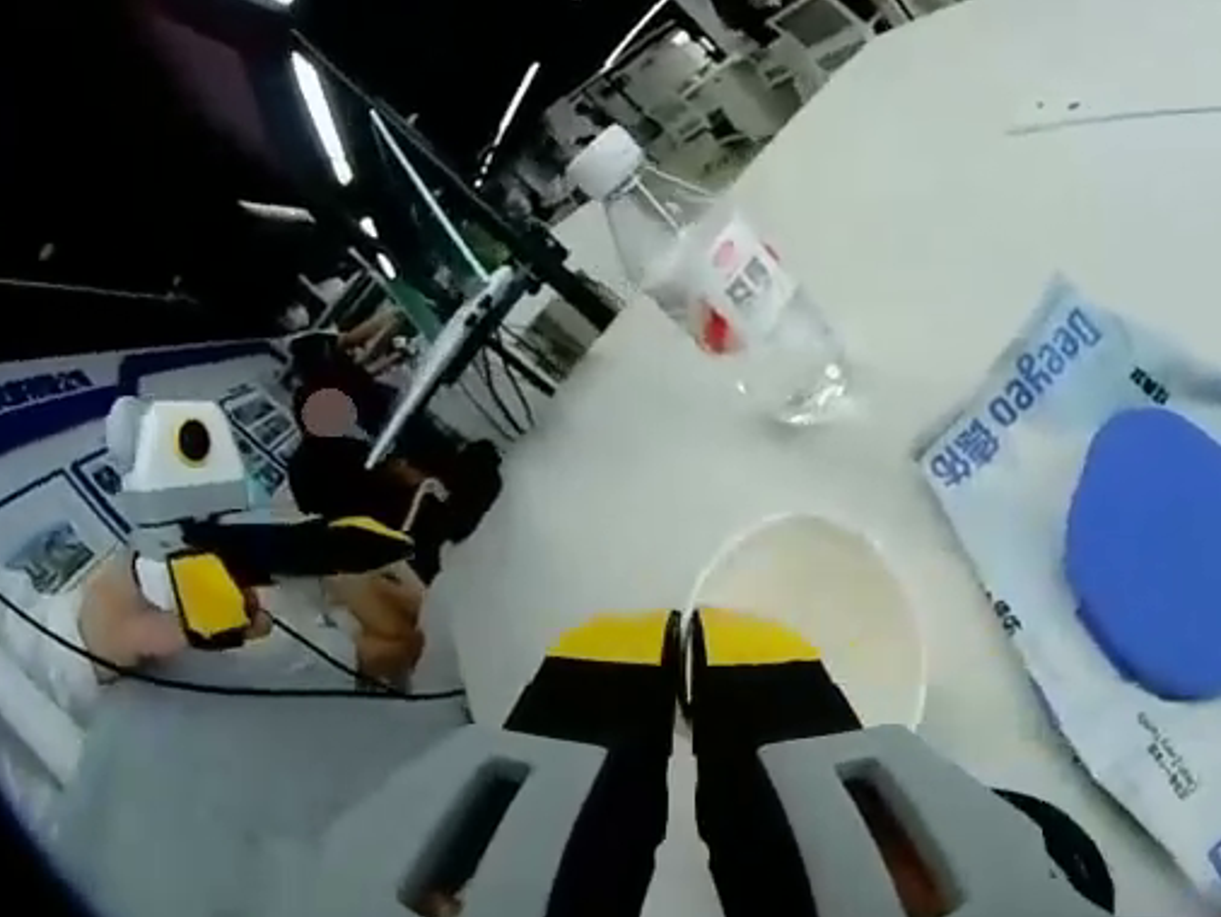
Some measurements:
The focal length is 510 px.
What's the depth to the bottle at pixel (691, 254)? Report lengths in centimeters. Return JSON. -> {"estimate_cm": 21.1}
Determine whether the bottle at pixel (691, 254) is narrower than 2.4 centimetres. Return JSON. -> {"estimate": false}
